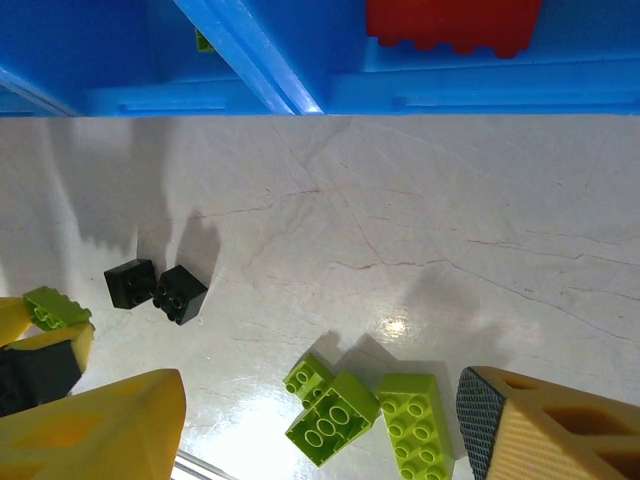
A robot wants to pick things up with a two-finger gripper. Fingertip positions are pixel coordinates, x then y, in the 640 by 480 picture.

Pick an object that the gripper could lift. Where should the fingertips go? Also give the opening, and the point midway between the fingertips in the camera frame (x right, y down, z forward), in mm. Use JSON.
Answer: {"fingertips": [[173, 325], [201, 259]], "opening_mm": 79, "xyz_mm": [-102, 42, 310]}

